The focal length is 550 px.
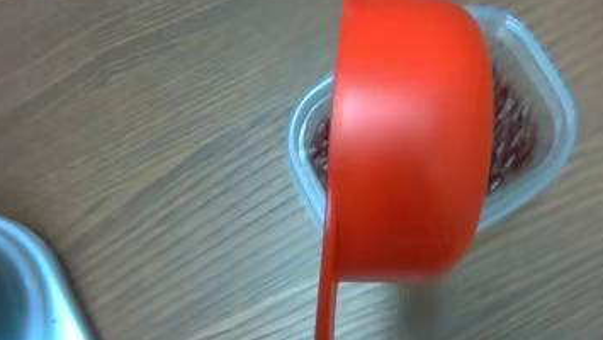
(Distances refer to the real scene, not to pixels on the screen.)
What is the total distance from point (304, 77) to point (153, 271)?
0.175 m

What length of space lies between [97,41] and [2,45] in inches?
3.01

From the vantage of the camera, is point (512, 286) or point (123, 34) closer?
point (512, 286)

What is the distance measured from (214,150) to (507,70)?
0.206 m

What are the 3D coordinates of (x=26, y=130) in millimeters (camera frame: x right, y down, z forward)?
(-205, -29, 427)

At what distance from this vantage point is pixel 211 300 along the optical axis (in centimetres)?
38.5

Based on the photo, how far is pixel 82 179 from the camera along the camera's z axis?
0.414 metres

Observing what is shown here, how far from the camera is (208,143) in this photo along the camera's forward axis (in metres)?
0.405

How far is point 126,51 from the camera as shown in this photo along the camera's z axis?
426 millimetres

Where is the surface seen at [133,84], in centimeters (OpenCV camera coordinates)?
(-12.4, -6.3, 42.1)

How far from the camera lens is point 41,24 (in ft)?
1.445

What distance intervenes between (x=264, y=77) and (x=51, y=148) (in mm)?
167

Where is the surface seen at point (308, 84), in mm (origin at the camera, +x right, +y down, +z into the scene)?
(6, -61, 402)

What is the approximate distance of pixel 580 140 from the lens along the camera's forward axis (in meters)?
0.367

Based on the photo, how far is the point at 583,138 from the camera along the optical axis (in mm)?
367

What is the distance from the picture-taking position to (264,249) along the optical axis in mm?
386

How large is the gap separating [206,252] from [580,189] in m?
0.262

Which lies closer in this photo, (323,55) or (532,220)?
(532,220)

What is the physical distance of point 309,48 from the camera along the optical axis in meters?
0.406

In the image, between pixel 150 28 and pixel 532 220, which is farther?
pixel 150 28

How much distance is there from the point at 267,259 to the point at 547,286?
191mm
